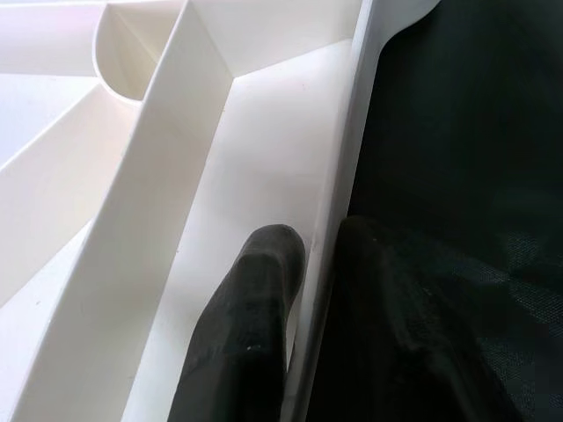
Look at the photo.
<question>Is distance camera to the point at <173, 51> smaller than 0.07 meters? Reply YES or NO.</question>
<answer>NO</answer>
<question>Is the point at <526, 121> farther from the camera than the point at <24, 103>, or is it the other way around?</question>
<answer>point at <24, 103></answer>
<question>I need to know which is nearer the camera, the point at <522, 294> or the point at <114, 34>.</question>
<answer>point at <522, 294></answer>
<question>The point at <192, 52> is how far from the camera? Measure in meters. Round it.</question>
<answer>0.13</answer>
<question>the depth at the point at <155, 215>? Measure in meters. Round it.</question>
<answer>0.12</answer>
